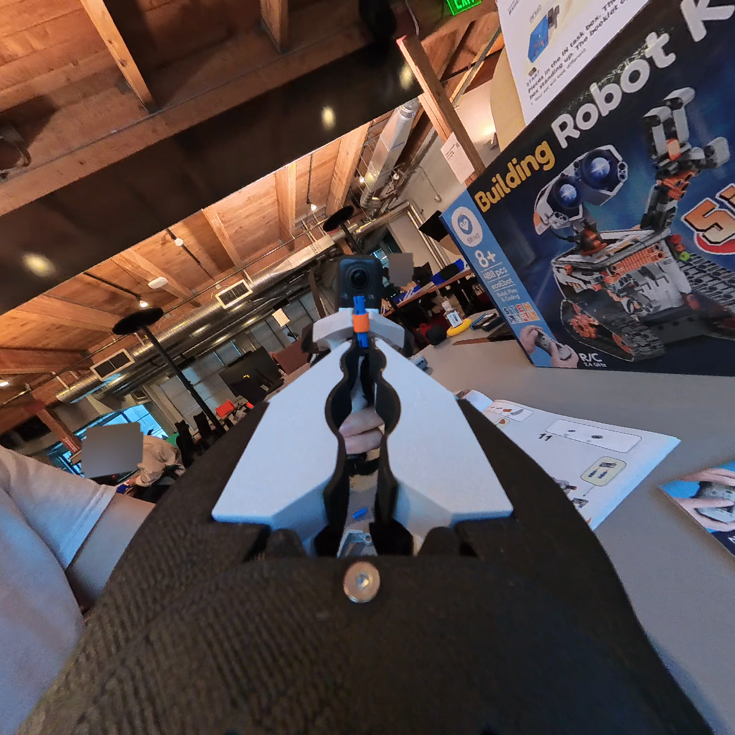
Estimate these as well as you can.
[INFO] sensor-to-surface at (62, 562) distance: 289mm
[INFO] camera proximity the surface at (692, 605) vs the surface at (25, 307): The surface at (692, 605)
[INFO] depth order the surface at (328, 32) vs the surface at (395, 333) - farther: The surface at (328, 32)
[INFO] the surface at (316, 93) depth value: 2836mm
